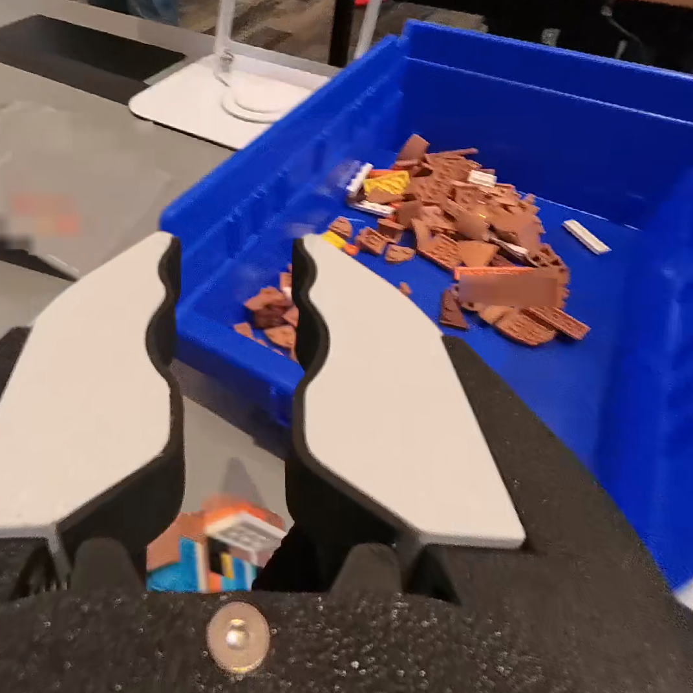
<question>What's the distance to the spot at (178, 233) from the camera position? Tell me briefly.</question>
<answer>Seen from the camera, the spot at (178, 233) lies at a depth of 20.9 centimetres.</answer>
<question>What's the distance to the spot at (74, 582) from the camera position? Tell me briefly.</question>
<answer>Seen from the camera, the spot at (74, 582) lies at a depth of 5.6 centimetres.</answer>
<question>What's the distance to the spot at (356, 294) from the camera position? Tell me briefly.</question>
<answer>Seen from the camera, the spot at (356, 294) lies at a depth of 10.7 centimetres.</answer>
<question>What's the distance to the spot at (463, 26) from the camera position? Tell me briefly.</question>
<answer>Seen from the camera, the spot at (463, 26) lies at a depth of 297.0 centimetres.</answer>
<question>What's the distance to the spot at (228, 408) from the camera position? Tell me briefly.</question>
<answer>Seen from the camera, the spot at (228, 408) lies at a depth of 26.4 centimetres.</answer>
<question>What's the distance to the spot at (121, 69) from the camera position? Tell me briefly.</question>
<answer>Seen from the camera, the spot at (121, 69) lies at a depth of 48.7 centimetres.</answer>
